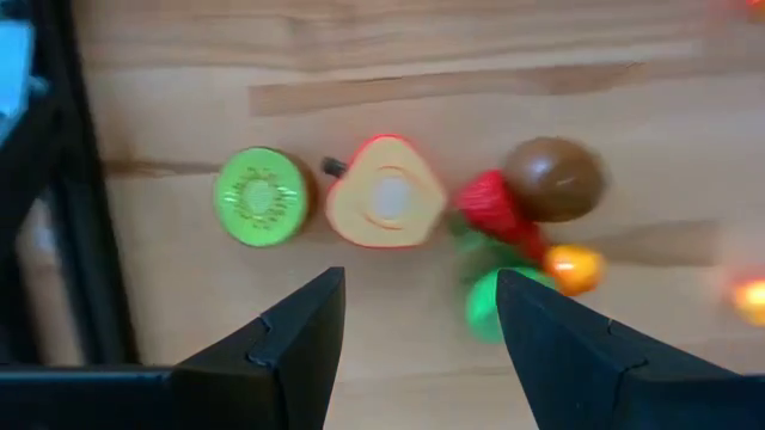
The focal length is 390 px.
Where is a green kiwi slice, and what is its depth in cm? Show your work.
Location: (261, 184)
Edge pixels: (262, 147), (262, 246)
Apparent span = 246 - 147 = 99 px
Actual span ≈ 4.7 cm
Depth = focal length × actual span / apparent span = 390 × 4.7 / 99 = 18.5 cm
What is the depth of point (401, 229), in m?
0.20
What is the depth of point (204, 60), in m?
0.20
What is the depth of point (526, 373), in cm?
8.6
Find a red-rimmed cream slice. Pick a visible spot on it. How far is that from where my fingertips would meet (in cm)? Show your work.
Where the fingertips would meet: pixel (420, 285), depth ≈ 11.0 cm
Red-rimmed cream slice: pixel (386, 198), depth ≈ 19.0 cm
Forward = object depth - fingertip depth = 19.0 - 11.0 = 8.0 cm
Right of the fingertips ≈ -0.9 cm
Down from the fingertips ≈ -2.8 cm
Distance = √(forward² + right² + down²) = √(8.0² + (-0.9)² + (-2.8)²) = 8.5 cm
